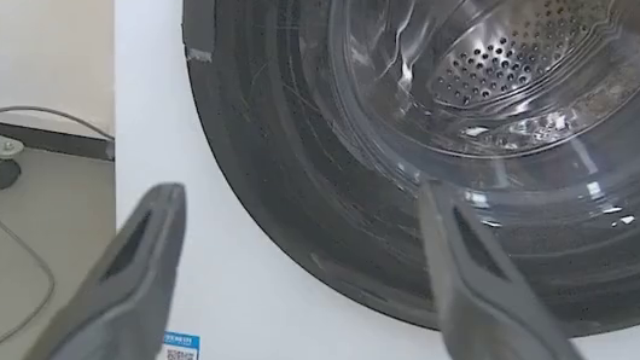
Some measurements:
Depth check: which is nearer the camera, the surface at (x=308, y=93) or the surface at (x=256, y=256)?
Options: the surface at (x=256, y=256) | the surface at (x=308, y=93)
the surface at (x=308, y=93)
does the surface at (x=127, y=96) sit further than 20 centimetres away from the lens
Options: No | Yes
Yes
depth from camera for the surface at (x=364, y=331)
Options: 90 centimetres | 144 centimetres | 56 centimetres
56 centimetres
